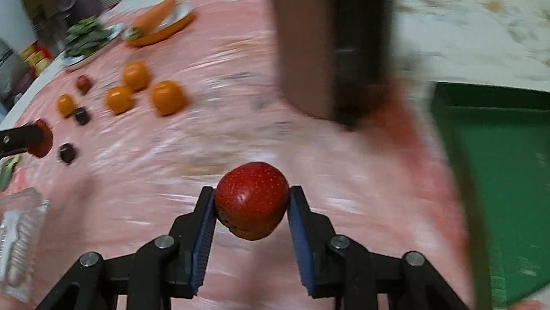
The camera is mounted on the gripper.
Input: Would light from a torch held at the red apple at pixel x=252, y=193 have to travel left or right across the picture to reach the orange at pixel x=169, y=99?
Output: left
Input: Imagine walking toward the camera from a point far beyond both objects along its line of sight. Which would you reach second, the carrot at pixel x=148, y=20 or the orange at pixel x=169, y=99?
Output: the orange
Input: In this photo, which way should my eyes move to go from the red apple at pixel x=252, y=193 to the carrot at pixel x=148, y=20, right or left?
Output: left
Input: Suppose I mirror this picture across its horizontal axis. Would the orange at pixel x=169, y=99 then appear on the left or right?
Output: left
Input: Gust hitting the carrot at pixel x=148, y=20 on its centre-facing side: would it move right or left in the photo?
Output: left
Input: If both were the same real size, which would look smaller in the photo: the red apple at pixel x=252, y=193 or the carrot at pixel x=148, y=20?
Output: the carrot
